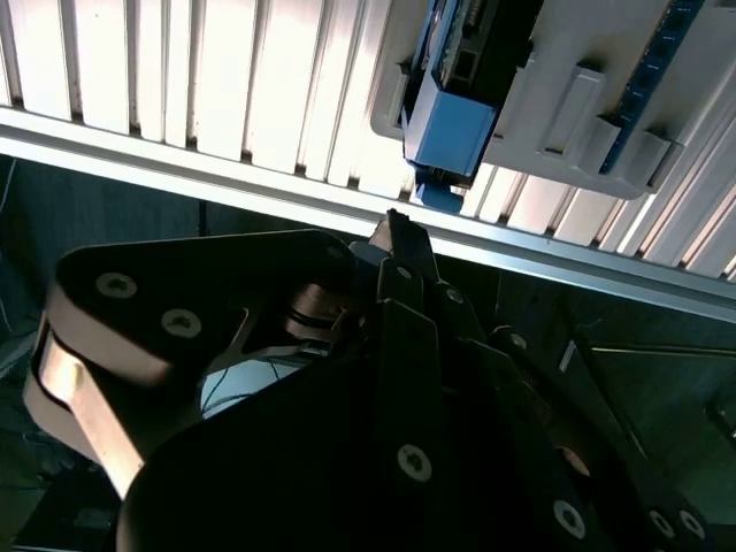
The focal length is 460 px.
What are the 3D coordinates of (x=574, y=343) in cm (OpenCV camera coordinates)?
(57.3, 19.2, 124.9)

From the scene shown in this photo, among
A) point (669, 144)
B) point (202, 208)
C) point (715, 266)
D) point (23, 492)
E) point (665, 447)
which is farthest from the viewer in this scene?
point (23, 492)

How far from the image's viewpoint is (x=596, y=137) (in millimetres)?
299

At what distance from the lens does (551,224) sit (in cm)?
35.4

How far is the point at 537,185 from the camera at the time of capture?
334 mm

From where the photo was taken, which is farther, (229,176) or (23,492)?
(23,492)

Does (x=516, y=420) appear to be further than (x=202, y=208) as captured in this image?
No

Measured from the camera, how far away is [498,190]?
338 millimetres

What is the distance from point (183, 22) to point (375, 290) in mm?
262

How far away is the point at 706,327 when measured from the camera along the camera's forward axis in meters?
1.426

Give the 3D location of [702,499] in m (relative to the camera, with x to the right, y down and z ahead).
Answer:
(1.401, 0.945, 1.883)

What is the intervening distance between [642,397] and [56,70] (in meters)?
1.803

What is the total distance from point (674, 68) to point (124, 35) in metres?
0.349

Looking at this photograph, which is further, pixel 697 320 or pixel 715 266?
pixel 697 320

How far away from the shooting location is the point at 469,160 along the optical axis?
16.6 centimetres

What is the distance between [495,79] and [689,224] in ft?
0.935

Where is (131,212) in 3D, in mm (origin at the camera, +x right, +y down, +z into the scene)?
(-642, -168, 1238)

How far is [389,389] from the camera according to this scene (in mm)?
75

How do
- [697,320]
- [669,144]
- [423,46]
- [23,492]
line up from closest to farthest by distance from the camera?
[423,46] < [669,144] < [697,320] < [23,492]

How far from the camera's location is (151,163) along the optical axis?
0.334 m

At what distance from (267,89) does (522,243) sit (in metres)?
0.222

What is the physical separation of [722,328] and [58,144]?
176.2cm

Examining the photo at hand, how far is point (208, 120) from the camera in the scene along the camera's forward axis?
31.5 cm
